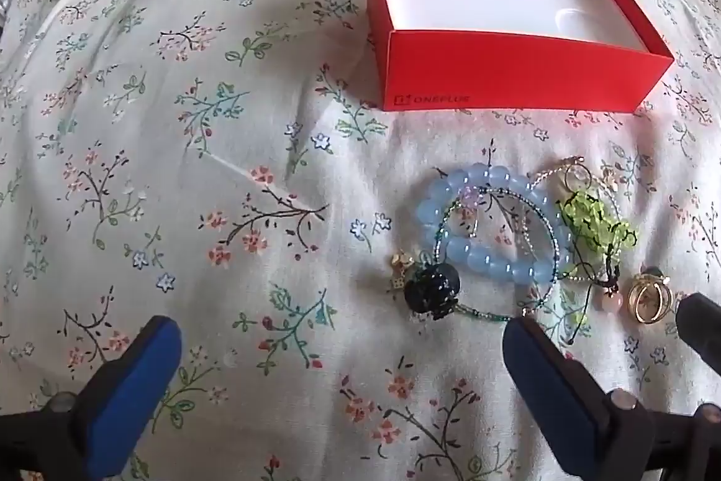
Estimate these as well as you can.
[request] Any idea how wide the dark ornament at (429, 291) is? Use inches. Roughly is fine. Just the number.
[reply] 1
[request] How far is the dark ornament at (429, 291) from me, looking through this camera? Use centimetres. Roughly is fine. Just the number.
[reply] 15
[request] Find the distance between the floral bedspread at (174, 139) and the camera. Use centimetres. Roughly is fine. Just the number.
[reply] 19
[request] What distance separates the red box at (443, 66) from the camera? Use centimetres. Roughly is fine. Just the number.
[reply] 17
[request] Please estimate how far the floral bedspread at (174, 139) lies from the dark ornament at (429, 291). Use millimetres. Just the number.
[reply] 153
